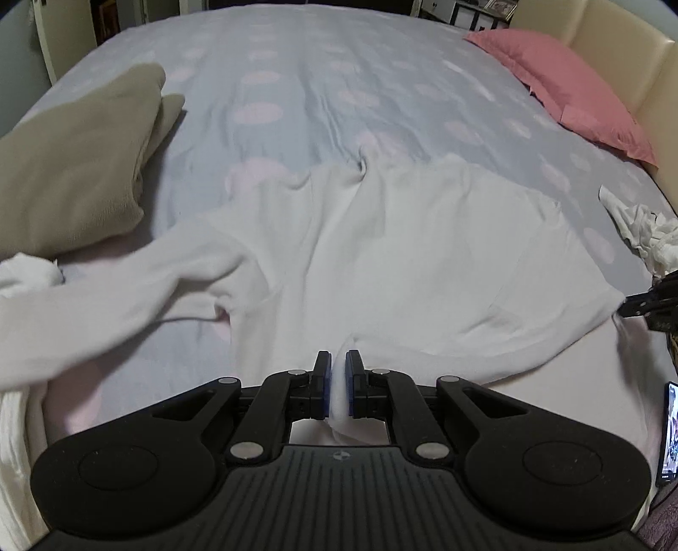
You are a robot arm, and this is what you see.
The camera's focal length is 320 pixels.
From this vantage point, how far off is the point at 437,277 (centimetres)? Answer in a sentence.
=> From where the picture was taken, the point at 437,277 is about 27.2cm away.
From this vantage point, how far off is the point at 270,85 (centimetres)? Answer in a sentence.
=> From where the picture was taken, the point at 270,85 is about 44.2cm away.
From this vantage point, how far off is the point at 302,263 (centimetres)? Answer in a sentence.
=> From where the picture was taken, the point at 302,263 is about 25.7cm away.
